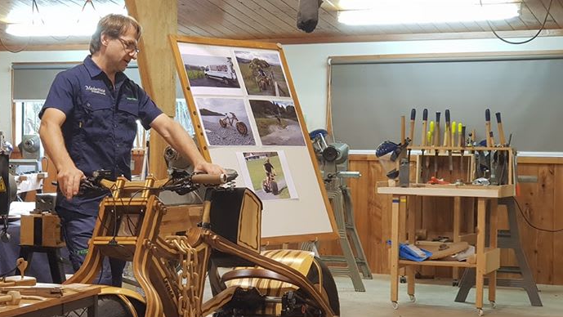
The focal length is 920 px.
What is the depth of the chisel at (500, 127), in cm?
740.2
